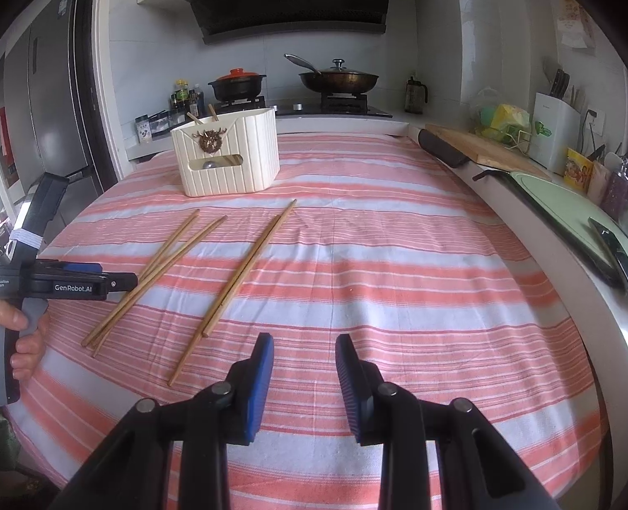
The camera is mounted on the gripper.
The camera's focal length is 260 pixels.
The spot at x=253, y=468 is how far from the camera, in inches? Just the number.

4.1

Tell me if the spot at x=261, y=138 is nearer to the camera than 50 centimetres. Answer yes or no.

Yes.

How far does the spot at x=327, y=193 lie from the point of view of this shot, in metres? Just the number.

0.377

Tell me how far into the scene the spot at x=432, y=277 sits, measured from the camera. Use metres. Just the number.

0.232

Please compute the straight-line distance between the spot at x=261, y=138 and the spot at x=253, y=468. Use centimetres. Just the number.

39.2

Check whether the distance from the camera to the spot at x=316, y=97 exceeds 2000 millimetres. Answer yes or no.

No.

